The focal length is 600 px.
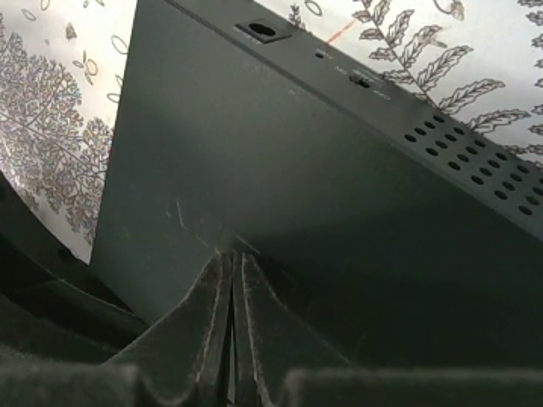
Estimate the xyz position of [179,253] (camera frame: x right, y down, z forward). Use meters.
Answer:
(-0.026, 0.014, 0.164)

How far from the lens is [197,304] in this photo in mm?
108

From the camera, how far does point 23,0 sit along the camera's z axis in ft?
0.677

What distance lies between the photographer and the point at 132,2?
0.176 m

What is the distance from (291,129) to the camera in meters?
0.126

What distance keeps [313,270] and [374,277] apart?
1.5cm

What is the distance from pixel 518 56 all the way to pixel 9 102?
193 mm

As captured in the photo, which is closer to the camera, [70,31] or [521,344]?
[521,344]

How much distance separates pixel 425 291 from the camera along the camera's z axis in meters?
0.120

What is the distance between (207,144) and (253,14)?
33 mm

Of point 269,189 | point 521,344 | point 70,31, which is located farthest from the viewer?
point 70,31

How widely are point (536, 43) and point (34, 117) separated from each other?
18.2 centimetres

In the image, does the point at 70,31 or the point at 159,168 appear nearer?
the point at 159,168

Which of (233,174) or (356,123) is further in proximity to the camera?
(233,174)

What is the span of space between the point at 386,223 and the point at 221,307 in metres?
0.038

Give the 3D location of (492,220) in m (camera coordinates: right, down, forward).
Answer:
(0.039, 0.003, 0.107)

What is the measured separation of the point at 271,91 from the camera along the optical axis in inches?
4.93

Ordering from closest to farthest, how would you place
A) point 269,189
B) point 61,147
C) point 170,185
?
point 269,189, point 170,185, point 61,147

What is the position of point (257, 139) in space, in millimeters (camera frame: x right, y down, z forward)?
(-3, -14, 132)

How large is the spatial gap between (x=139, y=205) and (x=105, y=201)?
17mm

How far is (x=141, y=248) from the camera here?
0.174 m

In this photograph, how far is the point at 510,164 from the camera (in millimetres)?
122

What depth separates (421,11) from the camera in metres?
0.128
